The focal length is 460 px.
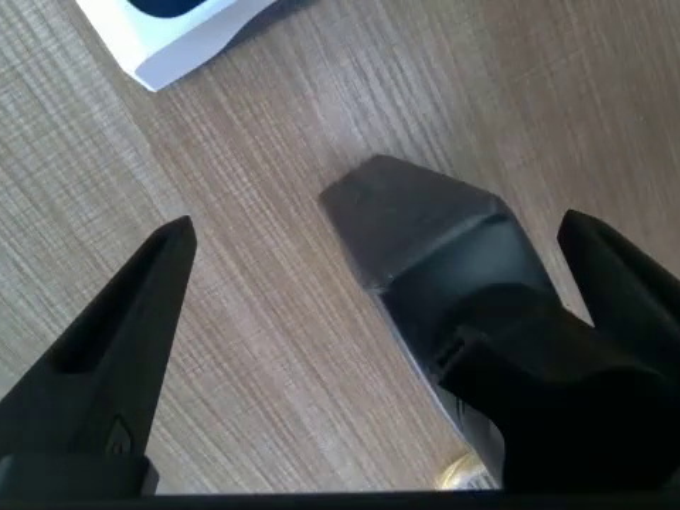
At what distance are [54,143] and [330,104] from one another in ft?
0.306

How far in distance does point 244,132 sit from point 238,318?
0.227 feet

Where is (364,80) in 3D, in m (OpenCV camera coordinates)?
(0.009, -0.062, 0.163)

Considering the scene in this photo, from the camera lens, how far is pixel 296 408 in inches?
7.53

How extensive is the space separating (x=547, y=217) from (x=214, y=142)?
133 mm

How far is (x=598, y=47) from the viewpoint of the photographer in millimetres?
173

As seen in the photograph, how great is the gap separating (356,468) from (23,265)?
6.08 inches

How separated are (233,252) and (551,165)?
128mm

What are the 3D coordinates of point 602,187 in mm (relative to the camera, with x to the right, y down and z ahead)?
(107, -27, 188)

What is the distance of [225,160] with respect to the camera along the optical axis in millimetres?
162

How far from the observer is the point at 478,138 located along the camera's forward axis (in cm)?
17.5

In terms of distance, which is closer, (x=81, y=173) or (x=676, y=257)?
(x=81, y=173)

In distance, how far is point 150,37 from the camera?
3.86 inches

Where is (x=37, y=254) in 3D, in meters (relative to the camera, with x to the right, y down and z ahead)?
(-0.105, 0.000, 0.159)

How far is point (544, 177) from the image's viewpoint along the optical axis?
183 millimetres

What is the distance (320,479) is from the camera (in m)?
0.202

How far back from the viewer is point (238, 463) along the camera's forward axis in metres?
0.193

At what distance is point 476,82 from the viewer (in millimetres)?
169
